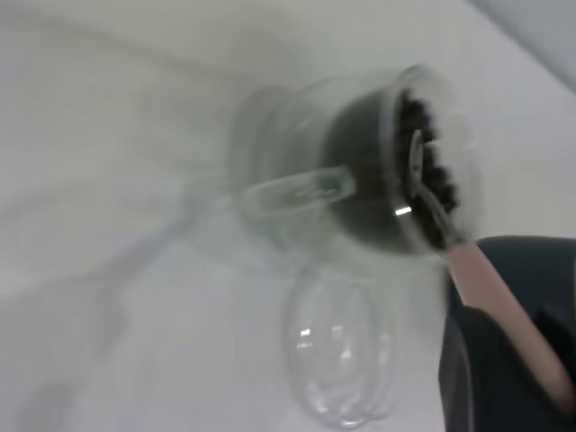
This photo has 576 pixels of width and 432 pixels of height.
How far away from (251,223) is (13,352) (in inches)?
4.67

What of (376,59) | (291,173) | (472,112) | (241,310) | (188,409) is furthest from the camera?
(472,112)

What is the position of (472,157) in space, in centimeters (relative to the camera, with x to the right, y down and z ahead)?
(15.7, -5.7, 48.7)

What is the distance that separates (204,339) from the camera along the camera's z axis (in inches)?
9.28

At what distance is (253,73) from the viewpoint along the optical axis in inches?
10.97

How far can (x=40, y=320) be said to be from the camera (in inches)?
7.24

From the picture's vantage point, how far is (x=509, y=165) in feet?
1.85

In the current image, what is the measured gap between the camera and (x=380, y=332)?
341 millimetres

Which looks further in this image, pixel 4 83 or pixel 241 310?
pixel 241 310

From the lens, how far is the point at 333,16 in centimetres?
34.1

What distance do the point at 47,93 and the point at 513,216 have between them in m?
0.47

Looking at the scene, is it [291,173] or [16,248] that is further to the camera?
[291,173]

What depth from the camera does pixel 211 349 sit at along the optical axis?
23.8cm

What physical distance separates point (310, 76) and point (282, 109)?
3.7cm

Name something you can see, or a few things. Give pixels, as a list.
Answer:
- spoon (490, 292)
- glass cup (379, 175)

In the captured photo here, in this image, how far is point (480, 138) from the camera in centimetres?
50.8

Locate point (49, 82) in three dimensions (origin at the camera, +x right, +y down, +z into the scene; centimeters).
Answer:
(-8.6, -4.9, 19.6)

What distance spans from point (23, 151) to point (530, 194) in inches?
21.29
